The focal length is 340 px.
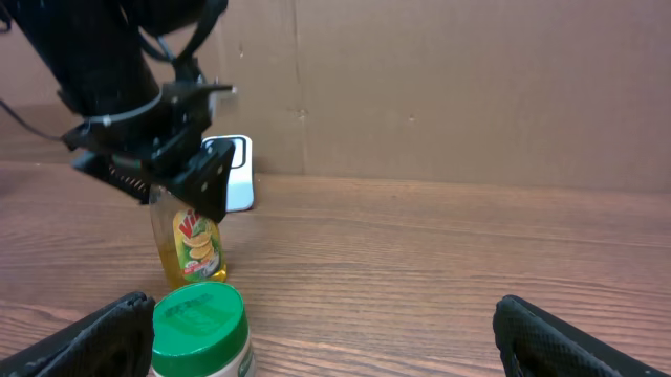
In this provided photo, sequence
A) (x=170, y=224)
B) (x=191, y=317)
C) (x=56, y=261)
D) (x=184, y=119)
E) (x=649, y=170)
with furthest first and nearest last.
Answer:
(x=649, y=170) → (x=56, y=261) → (x=170, y=224) → (x=184, y=119) → (x=191, y=317)

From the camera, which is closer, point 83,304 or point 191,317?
point 191,317

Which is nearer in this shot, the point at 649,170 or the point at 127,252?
the point at 127,252

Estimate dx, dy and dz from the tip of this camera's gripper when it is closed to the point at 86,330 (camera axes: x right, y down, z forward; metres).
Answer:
(-0.051, -0.005, -0.025)

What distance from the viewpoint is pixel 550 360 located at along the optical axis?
7.2 centimetres

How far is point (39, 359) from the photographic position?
2.35 inches

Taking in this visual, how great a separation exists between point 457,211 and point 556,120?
0.22 m

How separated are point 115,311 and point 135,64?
0.686ft

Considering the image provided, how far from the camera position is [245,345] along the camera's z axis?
0.24 meters

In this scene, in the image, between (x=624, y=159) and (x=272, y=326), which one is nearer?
(x=272, y=326)

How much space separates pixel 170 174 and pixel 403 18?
1.411ft

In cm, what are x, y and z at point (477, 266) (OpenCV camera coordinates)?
(17.1, 9.4, 39.9)

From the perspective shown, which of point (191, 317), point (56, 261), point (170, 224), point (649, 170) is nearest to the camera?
point (191, 317)

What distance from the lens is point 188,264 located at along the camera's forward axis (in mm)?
338

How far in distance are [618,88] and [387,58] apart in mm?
346

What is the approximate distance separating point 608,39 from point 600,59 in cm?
2.7

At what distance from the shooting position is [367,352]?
297 millimetres

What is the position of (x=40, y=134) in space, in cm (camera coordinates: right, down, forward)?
(-63.9, -11.5, 73.7)

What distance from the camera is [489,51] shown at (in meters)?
0.52

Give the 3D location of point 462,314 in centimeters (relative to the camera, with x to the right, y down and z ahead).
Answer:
(12.8, 12.6, 33.3)

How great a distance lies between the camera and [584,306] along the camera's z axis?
337 mm

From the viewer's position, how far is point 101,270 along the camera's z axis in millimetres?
407

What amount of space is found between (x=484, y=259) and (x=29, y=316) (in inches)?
19.67

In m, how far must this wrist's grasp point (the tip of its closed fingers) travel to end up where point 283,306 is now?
0.27

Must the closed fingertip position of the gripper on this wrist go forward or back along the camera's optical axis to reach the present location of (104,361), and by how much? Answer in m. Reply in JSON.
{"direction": "back", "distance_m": 0.019}

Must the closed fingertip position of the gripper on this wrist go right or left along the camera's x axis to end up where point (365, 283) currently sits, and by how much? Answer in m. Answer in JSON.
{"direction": "right", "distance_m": 0.037}

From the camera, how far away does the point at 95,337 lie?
0.07m
